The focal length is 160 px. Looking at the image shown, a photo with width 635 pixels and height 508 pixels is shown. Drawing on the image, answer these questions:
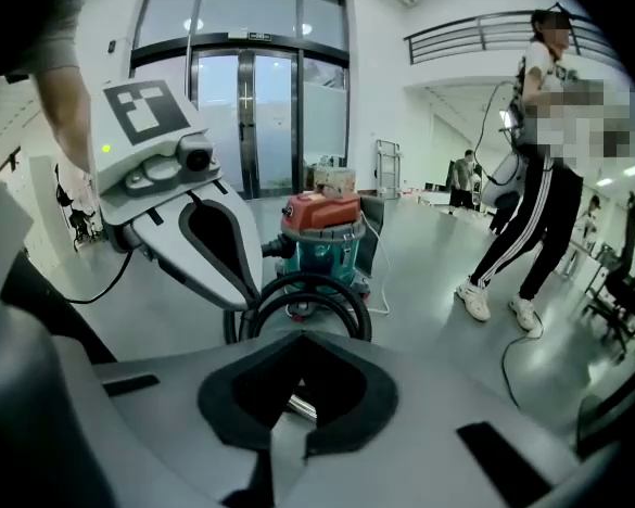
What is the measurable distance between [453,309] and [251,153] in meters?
2.935

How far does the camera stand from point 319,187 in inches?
24.42

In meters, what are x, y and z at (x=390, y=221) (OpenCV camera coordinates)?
(0.777, -0.339, 1.680)

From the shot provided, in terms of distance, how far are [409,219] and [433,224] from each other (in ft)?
0.968

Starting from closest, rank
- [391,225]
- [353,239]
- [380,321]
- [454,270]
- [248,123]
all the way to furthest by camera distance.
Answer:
[353,239] → [380,321] → [454,270] → [391,225] → [248,123]

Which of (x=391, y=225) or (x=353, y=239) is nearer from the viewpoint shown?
(x=353, y=239)

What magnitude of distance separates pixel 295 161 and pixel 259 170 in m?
0.630

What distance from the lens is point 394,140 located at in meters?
2.823

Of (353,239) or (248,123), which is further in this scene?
(248,123)

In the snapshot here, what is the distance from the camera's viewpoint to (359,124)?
2.421m

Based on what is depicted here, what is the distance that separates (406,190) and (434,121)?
6.654 feet

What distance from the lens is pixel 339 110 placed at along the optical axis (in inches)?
95.80

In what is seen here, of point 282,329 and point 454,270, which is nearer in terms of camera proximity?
point 282,329

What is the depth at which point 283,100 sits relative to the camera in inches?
78.33

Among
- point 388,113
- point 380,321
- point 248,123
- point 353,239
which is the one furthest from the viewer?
point 388,113

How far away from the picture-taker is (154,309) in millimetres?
601

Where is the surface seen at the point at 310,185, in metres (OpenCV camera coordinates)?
(-0.109, -1.280, 2.921)

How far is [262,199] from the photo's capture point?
2.374 meters

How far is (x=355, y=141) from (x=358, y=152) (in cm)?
20.4

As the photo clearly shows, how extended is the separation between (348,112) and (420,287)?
3.176m

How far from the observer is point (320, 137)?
8.502 feet

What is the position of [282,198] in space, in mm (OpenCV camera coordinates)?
(-525, -860, 2411)

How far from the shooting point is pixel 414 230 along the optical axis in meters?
1.522
